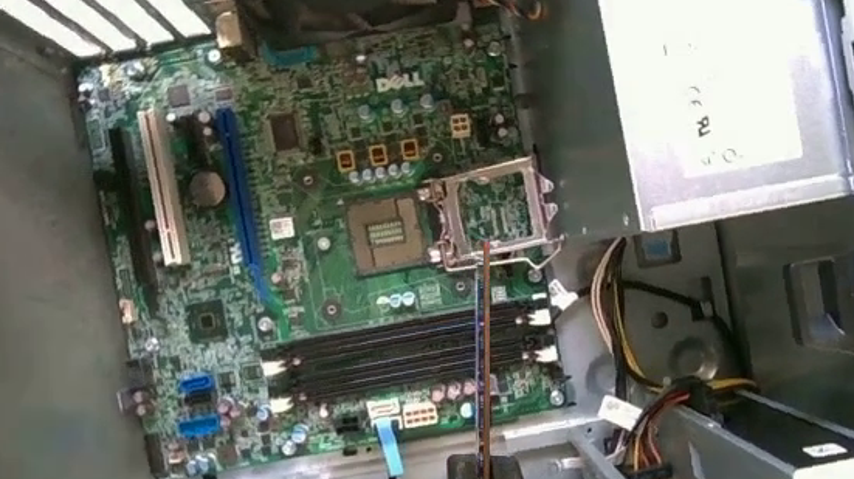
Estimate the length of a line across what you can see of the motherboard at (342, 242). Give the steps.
Physical size ~ 24.8 cm
Edges: (115, 273), (551, 215)
Apparent size = sqrt((551 - 115)**2 + (273 - 215)**2) = 440 px
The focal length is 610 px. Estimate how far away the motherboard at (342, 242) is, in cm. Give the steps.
Distance from the camera = focal length * physical size / apparent size = 610 * 24.8 / 440 = 34.4 cm
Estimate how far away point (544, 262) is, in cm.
33.0
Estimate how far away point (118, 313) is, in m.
0.350
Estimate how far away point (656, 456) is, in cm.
33.5
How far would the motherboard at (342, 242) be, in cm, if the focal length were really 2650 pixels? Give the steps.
Distance from the camera = focal length * physical size / apparent size = 2650 * 24.8 / 440 = 149.4 cm
